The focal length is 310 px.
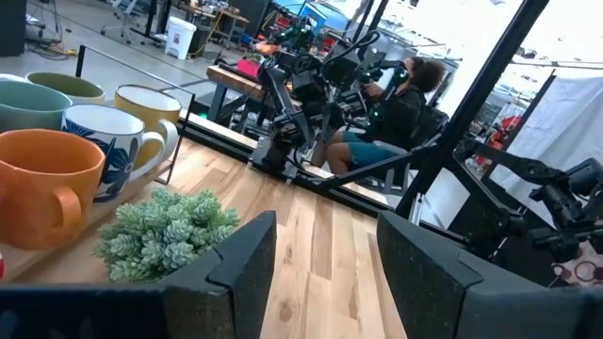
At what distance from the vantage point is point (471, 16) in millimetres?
3866

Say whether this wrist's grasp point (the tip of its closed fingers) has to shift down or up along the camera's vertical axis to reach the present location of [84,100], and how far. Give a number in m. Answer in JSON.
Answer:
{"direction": "up", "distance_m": 0.111}

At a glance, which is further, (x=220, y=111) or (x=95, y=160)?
(x=220, y=111)

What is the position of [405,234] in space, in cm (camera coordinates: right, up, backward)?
(2.9, -1.7, -8.6)

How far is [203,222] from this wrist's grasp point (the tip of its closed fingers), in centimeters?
24.2

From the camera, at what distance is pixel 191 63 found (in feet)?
16.74

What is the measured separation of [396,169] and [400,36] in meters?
4.03

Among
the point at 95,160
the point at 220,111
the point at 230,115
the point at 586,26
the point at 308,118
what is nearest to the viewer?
the point at 95,160

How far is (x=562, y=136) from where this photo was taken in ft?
8.81

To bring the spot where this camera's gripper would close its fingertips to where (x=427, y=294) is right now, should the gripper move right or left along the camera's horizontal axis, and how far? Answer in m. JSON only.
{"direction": "right", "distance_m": 0.020}

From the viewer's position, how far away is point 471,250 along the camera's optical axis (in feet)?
2.72

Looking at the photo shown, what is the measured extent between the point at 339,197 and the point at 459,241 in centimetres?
36.1

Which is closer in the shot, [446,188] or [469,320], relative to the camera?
[469,320]

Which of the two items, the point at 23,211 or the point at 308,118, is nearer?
the point at 23,211

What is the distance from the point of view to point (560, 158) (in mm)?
2620

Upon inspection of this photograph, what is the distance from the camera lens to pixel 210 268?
2.54 inches

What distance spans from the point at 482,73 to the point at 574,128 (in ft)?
8.93

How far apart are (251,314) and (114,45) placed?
537.2 centimetres

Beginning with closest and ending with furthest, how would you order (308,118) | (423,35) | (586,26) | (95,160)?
(95,160)
(308,118)
(586,26)
(423,35)

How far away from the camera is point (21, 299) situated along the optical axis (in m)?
0.03

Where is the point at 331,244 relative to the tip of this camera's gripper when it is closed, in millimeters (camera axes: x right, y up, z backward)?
(46, -127, -509)

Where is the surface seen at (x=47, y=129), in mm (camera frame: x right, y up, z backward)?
(-298, 50, -351)

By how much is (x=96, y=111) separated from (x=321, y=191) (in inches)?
21.73

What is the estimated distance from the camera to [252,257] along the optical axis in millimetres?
71

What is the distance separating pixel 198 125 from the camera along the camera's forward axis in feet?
2.77

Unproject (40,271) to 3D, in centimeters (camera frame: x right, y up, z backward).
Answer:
(-28.9, -10.9, -33.1)

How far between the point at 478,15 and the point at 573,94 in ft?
5.61
